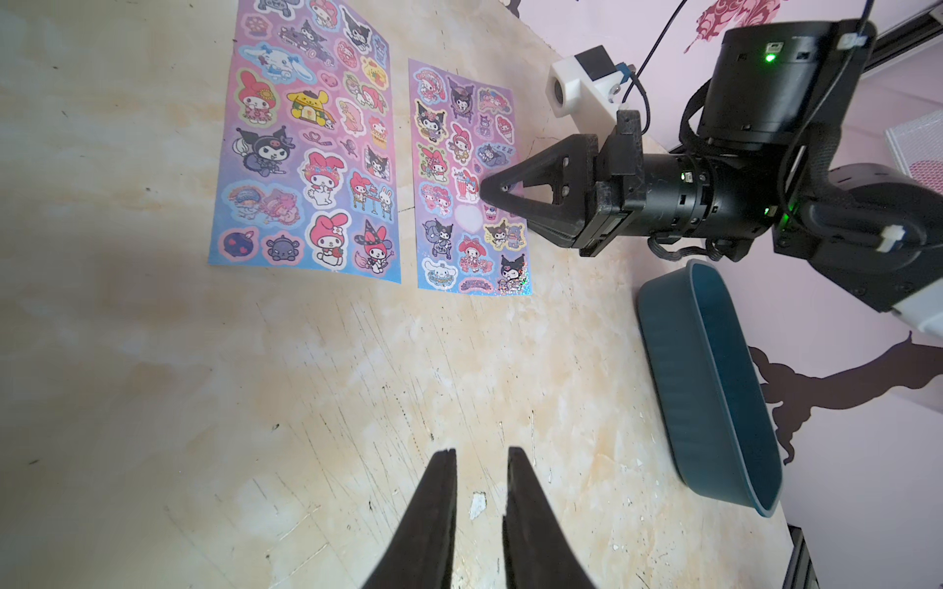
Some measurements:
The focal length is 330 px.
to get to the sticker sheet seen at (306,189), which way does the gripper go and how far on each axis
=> 8.4 cm left, then 5.3 cm up, then 10.3 cm forward
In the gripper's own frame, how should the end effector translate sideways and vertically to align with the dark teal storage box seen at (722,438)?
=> 23.3 cm right, then 17.5 cm down
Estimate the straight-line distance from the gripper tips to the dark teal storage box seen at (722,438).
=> about 32.9 cm
